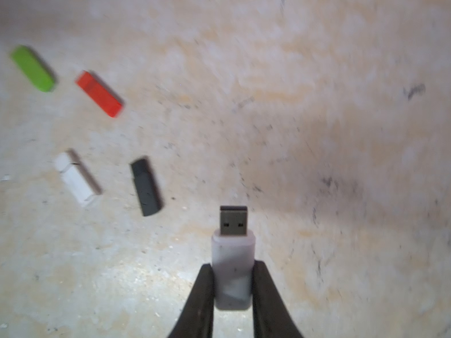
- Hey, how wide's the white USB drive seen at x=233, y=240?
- Around 0.019 metres, I'd say.
